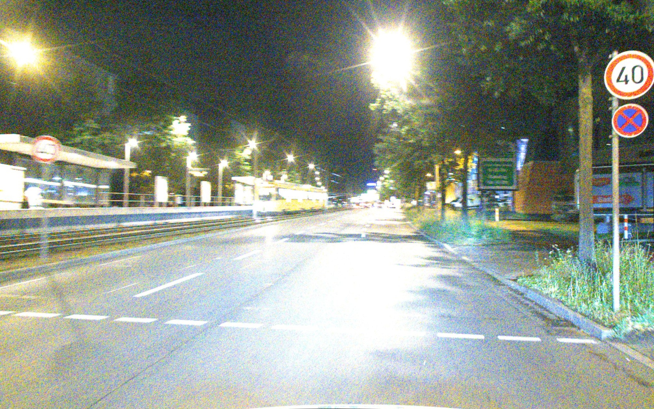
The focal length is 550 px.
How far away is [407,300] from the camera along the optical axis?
9.09 m

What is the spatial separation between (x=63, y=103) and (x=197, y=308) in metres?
59.5

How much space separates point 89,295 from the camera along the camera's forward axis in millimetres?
8941

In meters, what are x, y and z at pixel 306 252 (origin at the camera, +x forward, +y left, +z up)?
(17.93, 0.84, -1.58)

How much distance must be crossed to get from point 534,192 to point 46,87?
60.1 metres

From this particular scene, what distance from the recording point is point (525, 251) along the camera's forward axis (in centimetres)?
1751

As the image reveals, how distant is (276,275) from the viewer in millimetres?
11763

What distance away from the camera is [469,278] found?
1214 centimetres

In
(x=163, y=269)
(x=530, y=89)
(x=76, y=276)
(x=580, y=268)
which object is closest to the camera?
(x=580, y=268)

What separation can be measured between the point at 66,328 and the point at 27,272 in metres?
5.03

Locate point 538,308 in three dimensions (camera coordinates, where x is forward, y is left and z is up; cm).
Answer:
(864, -323, -160)

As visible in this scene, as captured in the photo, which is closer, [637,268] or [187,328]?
[187,328]

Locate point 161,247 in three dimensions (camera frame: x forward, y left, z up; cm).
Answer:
(1720, 535, -139)

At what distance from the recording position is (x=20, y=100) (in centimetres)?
7082

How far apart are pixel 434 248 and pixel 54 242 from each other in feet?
46.2

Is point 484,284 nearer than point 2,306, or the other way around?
point 2,306

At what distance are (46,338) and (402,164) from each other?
4886 centimetres

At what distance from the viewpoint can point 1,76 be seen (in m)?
71.3

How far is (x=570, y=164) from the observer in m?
53.1

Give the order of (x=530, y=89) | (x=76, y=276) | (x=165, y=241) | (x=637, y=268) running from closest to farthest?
(x=637, y=268), (x=76, y=276), (x=530, y=89), (x=165, y=241)

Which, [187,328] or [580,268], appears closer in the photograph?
[187,328]

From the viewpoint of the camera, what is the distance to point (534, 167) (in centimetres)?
5507

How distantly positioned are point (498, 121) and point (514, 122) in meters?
0.64
